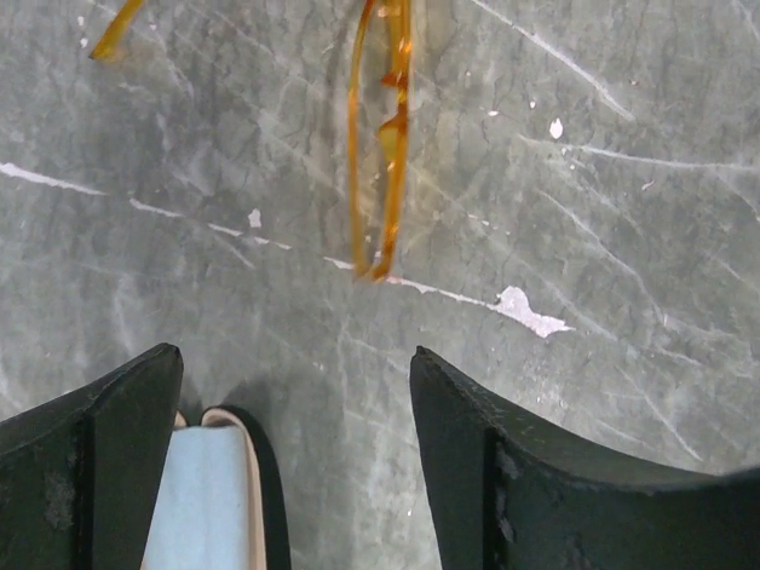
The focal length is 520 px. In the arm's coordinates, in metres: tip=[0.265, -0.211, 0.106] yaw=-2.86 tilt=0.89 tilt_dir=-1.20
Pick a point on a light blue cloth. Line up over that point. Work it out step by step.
Light blue cloth: pixel (196, 550)
Going straight down, the gripper lands at: (326, 331)
Offset right in the picture ≈ -0.057 m
Offset up in the picture ≈ -0.101 m
Picture right, in the arm's axes = (cos(yaw), sin(yaw)) = (cos(-2.86), sin(-2.86)) = (-0.961, -0.278)
Picture up, in the arm's axes = (-sin(yaw), cos(yaw)) = (0.278, -0.961)
Move = offset right × picture right + offset up × picture up = -0.057 × (-0.961, -0.278) + (-0.101) × (0.278, -0.961) = (0.027, 0.113) m
Target = tip + move = (0.265, -0.211) + (0.027, 0.113) = (0.292, -0.098) m
Distance to move = √(0.027² + 0.113²) = 0.116 m
Lined up before the move (within 0.02 m)? 0.116 ≥ 0.02, so no
